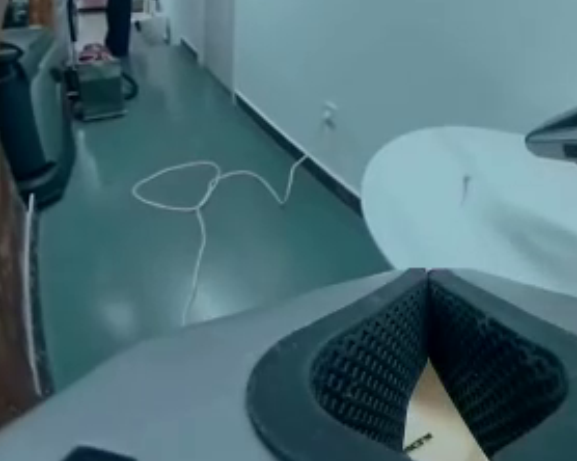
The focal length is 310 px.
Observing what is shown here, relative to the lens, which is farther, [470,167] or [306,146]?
[306,146]

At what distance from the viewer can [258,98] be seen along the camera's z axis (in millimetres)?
2053

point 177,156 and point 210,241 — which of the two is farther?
point 177,156

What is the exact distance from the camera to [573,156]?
0.232 meters

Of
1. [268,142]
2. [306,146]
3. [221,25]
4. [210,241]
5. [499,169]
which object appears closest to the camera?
[499,169]

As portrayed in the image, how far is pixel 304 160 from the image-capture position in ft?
5.765

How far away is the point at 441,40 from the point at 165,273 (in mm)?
1298

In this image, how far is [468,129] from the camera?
58.7cm

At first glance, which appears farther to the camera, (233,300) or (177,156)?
(177,156)

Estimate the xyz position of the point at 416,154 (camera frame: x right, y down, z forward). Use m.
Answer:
(0.223, -0.129, 0.523)

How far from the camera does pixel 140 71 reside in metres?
2.877

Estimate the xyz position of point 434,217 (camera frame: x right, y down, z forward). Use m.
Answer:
(0.195, -0.010, 0.408)

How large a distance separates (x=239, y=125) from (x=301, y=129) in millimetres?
634

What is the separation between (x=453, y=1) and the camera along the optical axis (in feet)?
2.151

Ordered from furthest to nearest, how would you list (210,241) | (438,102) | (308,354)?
(210,241) > (438,102) > (308,354)

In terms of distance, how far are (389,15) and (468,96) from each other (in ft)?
1.432

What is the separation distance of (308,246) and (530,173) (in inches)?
39.58

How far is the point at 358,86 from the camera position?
1172mm

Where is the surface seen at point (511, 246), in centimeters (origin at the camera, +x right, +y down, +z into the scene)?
(28.2, 4.0, 35.5)

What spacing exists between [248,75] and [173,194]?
1009 mm

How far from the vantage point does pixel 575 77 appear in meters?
0.468

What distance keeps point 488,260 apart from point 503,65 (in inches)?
25.10

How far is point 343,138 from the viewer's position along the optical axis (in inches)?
54.77
